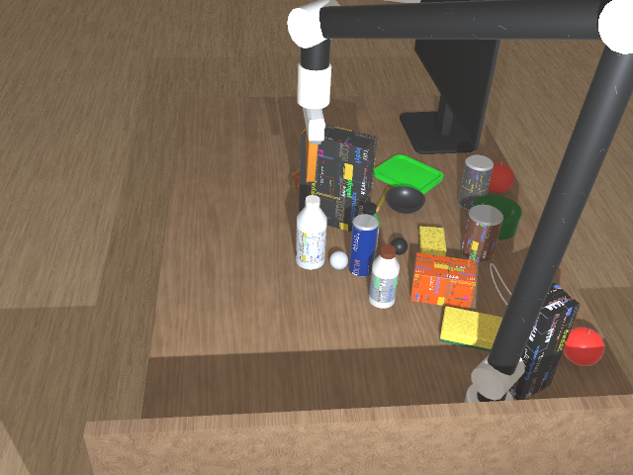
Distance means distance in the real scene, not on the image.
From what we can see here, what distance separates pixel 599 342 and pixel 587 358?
38 millimetres

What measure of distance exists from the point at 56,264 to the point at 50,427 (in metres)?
0.722

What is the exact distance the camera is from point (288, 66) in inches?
153.77

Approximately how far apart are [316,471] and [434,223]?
2.818 ft

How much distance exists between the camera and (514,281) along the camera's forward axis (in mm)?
1512

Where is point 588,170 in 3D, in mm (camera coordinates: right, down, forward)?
(340, -83, 881)

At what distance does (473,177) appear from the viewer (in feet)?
5.410

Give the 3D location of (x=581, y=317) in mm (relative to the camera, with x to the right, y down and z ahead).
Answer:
(537, 162, 1434)

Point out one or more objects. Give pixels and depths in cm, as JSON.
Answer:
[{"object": "can", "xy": [482, 233], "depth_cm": 150.2}]

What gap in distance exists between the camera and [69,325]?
7.606ft

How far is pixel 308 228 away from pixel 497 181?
55.0 cm

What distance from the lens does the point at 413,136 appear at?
1.959m

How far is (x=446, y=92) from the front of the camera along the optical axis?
6.135ft

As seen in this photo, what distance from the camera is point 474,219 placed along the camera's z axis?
1.500 metres

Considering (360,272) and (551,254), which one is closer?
(551,254)

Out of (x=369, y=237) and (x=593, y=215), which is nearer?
(x=369, y=237)

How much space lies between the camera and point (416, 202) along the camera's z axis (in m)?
1.712

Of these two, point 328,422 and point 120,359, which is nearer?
point 328,422
